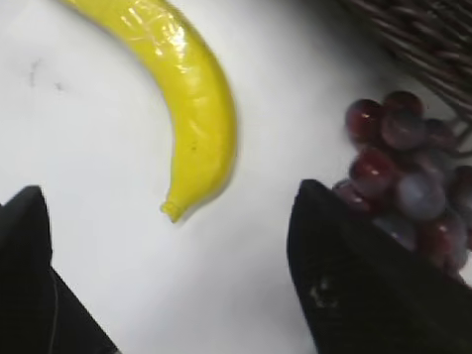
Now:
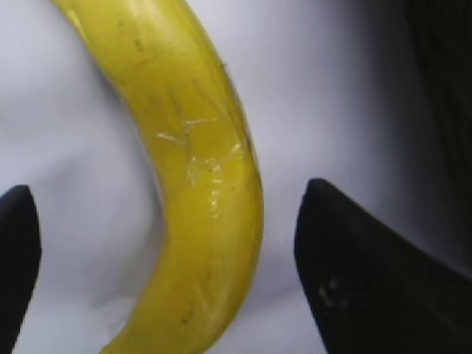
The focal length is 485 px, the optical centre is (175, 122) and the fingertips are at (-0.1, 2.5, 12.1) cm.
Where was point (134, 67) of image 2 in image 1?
[105, 8]
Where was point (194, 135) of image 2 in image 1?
[152, 30]
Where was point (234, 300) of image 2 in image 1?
[224, 125]
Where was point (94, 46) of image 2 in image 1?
[83, 6]
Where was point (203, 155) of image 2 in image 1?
[161, 38]
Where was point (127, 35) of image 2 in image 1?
out of view
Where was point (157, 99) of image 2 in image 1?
[124, 19]
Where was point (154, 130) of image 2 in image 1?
[128, 37]
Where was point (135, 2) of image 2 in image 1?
out of view
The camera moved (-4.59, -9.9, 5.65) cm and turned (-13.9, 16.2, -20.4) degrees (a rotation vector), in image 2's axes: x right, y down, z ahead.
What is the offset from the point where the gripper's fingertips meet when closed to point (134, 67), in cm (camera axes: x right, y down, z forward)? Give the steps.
Same point in image 1: (105, 8)
Lens distortion: small
With the camera's turn undone = (105, 8) rotated by (13.9, -16.2, 20.4) degrees = (20, -188)
Parallax in y = -188 - 67 = -255 px
Pixels from centre = -188 - 122 = -310 px
Depth = (focal length × move down - pixels from centre × move ahead) / parallax = (485 × (-9.9) - (-310) × 5.65) / (-255) = (-4801.5 - (-1751.5)) / (-255) = -3050 / (-255) = 12.0 cm
Right of the camera = (x - centre x) × depth / focal length = (134 - 175) × 12.0 / 485 = -1.0 cm
Down from the camera = (y - centre y) × depth / focal length = (67 - 122) × 12.0 / 485 = -1.4 cm
From the fingertips = (right, down, depth) - fingertips = (-1.0, -1.4, 12.0) - (-0.1, 2.5, 12.1) = (-0.9, -3.9, -0.1) cm
Is that point where the fingertips would close? no
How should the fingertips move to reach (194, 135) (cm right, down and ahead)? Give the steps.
Same point in image 1: (152, 30)
Lens distortion: small
With the camera's turn undone = (152, 30) rotated by (13.9, -16.2, 20.4) degrees = (65, -135)
Parallax in y = -135 - 135 = -270 px
Pixels from centre = -135 - 122 = -257 px
Depth = (focal length × move down - pixels from centre × move ahead) / parallax = (485 × (-9.9) - (-257) × 5.65) / (-270) = (-4801.5 - (-1452.05)) / (-270) = -3349.45 / (-270) = 12.4 cm
Right of the camera = (x - centre x) × depth / focal length = (194 - 175) × 12.4 / 485 = 0.5 cm
Down from the camera = (y - centre y) × depth / focal length = (135 - 122) × 12.4 / 485 = 0.3 cm
From the fingertips = (right, down, depth) - fingertips = (0.5, 0.3, 12.4) - (-0.1, 2.5, 12.1) = (0.6, -2.2, 0.3) cm
Is that point where the fingertips would close? no
